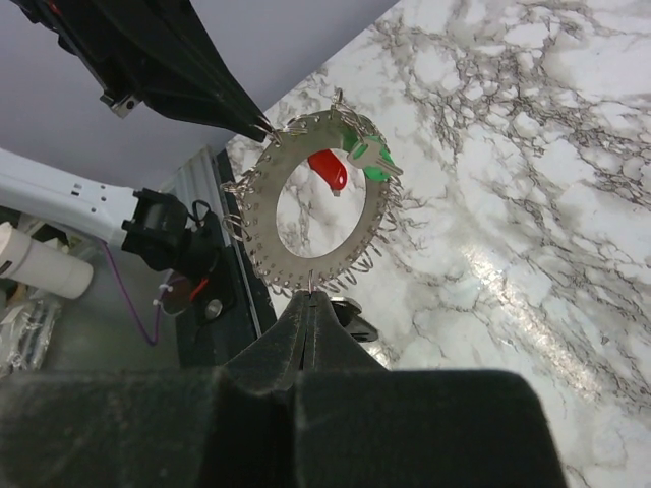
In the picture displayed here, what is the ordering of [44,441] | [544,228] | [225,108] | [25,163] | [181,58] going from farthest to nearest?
[25,163]
[544,228]
[225,108]
[181,58]
[44,441]

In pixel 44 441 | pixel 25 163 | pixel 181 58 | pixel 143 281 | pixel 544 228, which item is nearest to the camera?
pixel 44 441

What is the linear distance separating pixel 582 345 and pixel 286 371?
0.330 meters

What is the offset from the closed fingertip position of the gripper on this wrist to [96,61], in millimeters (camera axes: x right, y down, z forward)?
(-127, -125, 77)

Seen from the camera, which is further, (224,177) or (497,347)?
(224,177)

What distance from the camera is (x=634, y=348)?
0.993 feet

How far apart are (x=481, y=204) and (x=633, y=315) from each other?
0.169 meters

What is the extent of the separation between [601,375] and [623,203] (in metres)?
0.155

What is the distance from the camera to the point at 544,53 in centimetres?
47.2

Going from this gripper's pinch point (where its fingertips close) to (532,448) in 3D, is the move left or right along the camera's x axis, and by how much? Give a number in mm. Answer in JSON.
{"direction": "right", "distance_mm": 21}

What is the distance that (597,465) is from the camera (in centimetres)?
28.4

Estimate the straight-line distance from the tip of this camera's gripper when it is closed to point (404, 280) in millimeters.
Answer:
298

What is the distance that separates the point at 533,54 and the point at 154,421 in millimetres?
575

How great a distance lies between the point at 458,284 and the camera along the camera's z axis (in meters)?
0.399

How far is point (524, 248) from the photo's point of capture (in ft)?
1.249

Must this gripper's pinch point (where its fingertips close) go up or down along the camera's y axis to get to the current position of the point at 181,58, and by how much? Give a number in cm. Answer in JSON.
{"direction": "up", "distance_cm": 12.3}

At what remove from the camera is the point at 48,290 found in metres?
0.748

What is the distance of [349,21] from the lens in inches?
28.05

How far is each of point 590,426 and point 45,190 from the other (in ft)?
1.874

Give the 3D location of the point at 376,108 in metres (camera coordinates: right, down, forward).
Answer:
(0.071, -0.202, 0.583)

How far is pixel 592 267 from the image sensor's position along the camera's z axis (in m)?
0.343

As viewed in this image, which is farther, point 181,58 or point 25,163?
point 25,163

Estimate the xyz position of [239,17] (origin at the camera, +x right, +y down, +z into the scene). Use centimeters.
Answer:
(-14.6, -37.6, 65.1)

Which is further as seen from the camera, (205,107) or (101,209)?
(101,209)

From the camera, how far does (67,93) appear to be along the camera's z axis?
647 millimetres

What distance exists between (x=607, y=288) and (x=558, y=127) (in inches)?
7.26

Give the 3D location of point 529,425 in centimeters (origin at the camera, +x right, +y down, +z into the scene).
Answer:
(1.6, 1.4, 3.1)
